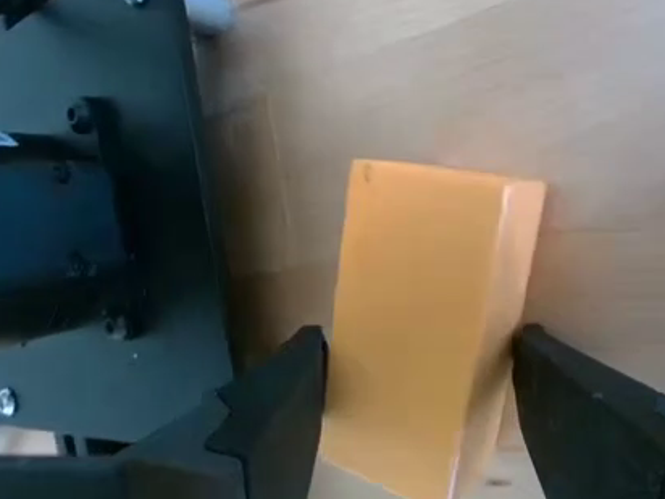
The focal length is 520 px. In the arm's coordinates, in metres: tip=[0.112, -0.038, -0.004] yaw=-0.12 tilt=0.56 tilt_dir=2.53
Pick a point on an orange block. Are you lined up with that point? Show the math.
Orange block: pixel (430, 338)
Spot straight below the gripper: (409, 354)
Offset right in the image ~ 0.007 m
Offset up in the image ~ 0.005 m
Image right, in the arm's axes = (cos(yaw), sin(yaw)) = (cos(-0.12), sin(-0.12)) = (0.993, -0.120)
Image up, in the arm's axes = (-sin(yaw), cos(yaw)) = (0.120, 0.993)
Move = offset right * image right + offset up * image up = 0.007 * (0.993, -0.120) + 0.005 * (0.120, 0.993) = (0.008, 0.004) m
Goal = tip + move = (0.112, -0.038) + (0.008, 0.004) = (0.120, -0.034) m
Distance to move = sqrt(0.008**2 + 0.004**2) = 0.009 m
Lined up (within 0.02 m)? 0.009 < 0.02, so yes
